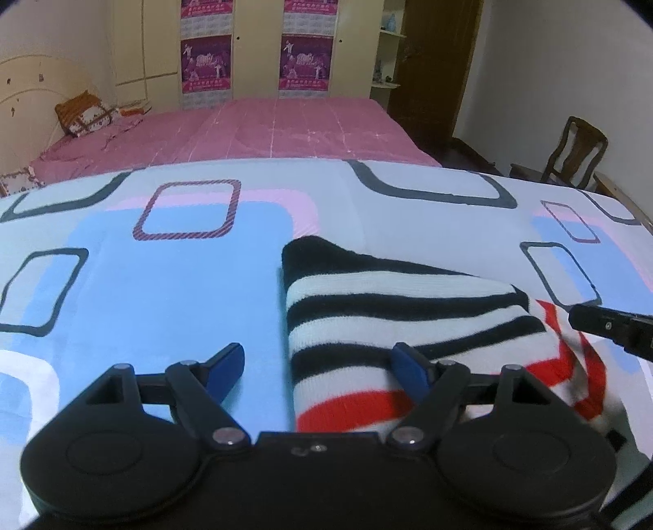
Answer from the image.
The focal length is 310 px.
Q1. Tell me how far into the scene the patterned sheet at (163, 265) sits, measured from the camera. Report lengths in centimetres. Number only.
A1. 23.0

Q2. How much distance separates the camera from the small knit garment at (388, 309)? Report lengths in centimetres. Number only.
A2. 17.9

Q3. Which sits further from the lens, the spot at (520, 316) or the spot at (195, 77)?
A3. spot at (195, 77)

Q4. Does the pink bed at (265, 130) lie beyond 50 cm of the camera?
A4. yes

